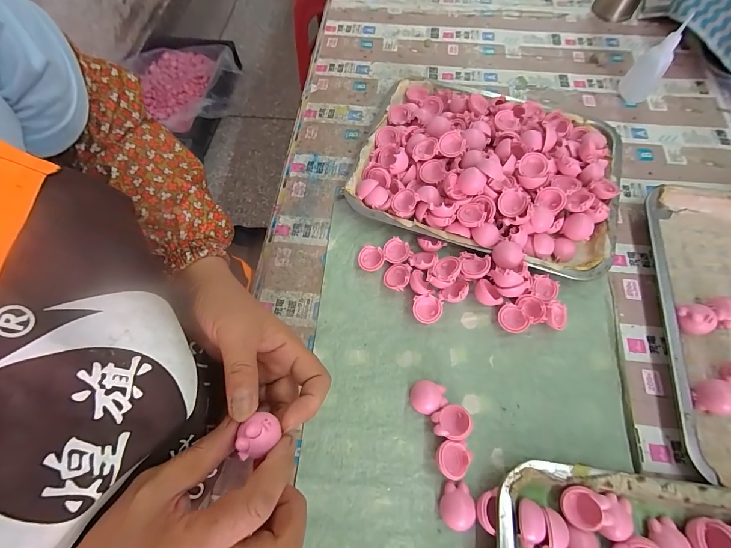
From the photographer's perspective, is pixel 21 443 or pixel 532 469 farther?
pixel 532 469

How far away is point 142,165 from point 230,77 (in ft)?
4.93

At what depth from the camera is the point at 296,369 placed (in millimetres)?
268

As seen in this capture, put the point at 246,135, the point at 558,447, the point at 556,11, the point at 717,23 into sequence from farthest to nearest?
the point at 246,135, the point at 556,11, the point at 717,23, the point at 558,447

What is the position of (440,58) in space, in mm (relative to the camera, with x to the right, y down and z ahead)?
(117, -336, 522)

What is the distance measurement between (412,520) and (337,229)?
289 millimetres

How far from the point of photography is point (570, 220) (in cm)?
36.6

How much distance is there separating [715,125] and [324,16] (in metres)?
0.60

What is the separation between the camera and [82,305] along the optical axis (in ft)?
0.62

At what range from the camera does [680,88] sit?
482 millimetres

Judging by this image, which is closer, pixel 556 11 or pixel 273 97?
pixel 556 11

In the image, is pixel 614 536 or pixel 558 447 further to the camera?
pixel 558 447

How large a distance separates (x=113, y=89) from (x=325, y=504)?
1.329 feet

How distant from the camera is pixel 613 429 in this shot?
0.996 ft

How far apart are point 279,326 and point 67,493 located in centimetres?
15.0

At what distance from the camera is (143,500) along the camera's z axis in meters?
0.20

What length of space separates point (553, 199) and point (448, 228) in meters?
0.12

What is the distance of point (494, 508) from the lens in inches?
10.48

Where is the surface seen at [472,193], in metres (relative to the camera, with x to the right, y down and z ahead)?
(0.115, -0.087, 0.360)

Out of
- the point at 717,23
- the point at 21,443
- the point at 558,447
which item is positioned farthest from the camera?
the point at 717,23

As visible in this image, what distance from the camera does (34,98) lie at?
0.21m

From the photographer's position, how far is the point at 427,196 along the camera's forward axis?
0.36 metres

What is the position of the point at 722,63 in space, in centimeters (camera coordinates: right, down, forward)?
(49.6, -29.1, 46.4)
